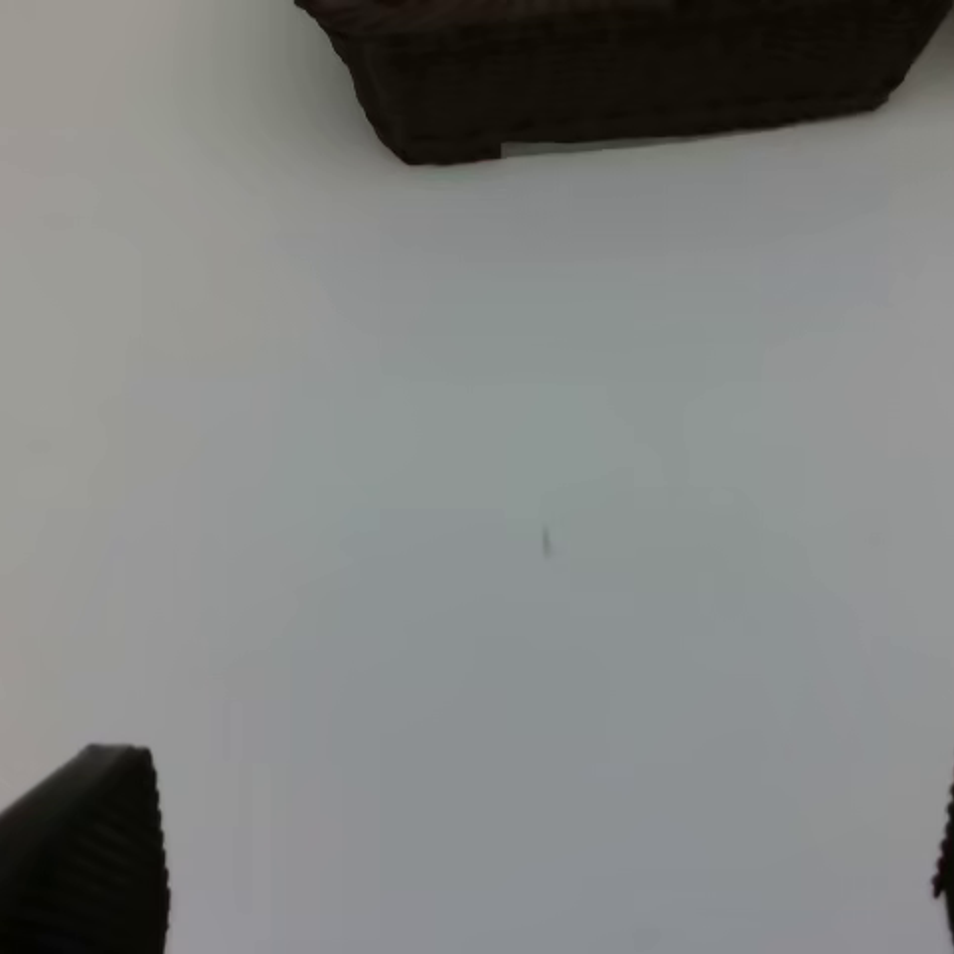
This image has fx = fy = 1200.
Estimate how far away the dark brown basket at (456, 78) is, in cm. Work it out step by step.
Physical span ≈ 23.3 cm
Edge pixels: (354, 81), (901, 81)
Span in pixels = 901 − 354 = 547 px
Distance = focal length × physical span / span in pixels = 1200 × 23.3 / 547 = 51.1 cm
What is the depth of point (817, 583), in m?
0.428
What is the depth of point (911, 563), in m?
0.433
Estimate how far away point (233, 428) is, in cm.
45.6
